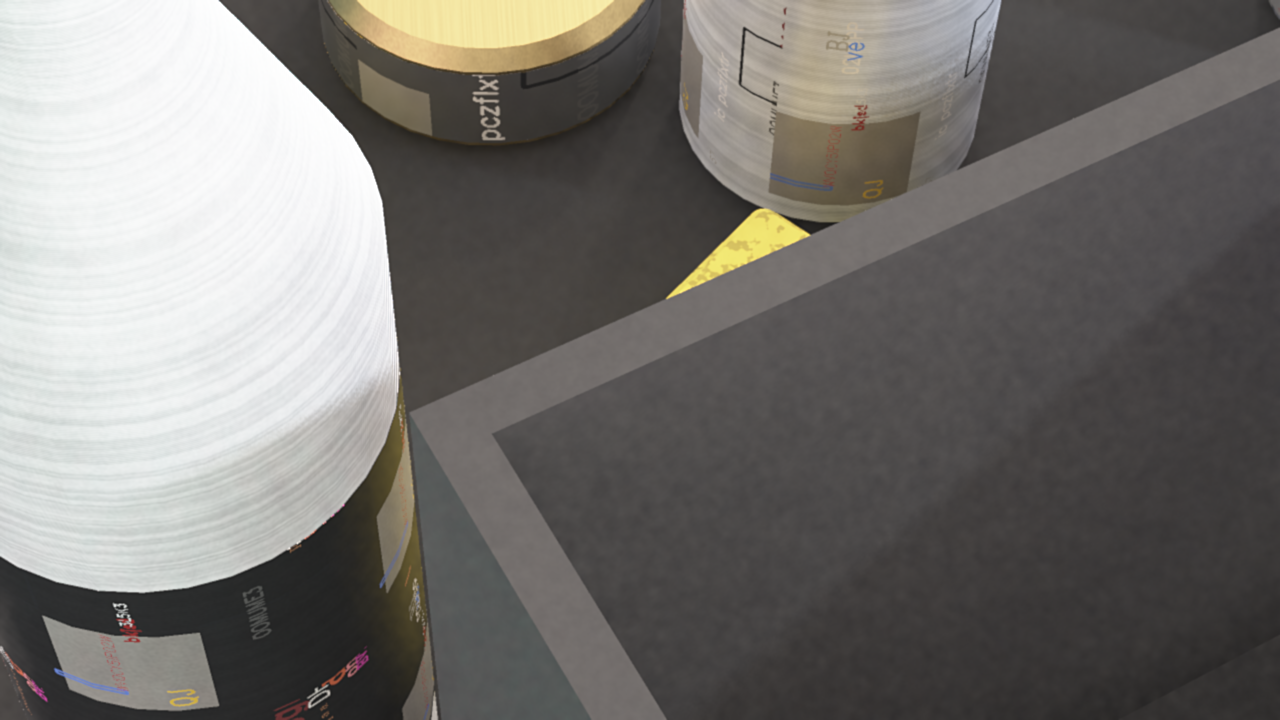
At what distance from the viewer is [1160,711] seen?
21.03 inches

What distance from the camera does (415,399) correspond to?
0.578m

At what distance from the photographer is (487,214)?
608 mm

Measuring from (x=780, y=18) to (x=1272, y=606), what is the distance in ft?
0.531

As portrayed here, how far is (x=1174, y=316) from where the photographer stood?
15.36 inches

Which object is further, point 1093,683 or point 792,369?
point 1093,683

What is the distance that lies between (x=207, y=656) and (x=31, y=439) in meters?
0.063

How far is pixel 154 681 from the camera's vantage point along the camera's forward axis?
15.88 inches

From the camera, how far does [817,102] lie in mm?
566

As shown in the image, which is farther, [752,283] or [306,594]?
[306,594]

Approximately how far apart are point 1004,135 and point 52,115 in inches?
13.64

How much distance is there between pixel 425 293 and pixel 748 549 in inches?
9.14

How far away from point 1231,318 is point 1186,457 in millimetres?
43

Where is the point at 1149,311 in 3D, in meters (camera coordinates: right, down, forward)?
(0.077, -0.007, 0.384)

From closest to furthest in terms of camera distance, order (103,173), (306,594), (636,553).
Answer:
(103,173)
(636,553)
(306,594)

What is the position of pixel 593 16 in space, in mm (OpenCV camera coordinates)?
(-11, -81, 597)

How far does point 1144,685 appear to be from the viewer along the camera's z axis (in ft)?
1.719

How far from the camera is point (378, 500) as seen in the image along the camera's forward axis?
40.2 centimetres

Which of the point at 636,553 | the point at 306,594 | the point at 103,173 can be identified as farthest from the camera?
the point at 306,594

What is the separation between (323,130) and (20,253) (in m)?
0.051

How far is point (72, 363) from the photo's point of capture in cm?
34.0

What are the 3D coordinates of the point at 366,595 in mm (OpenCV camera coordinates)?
(-45, 39, 416)
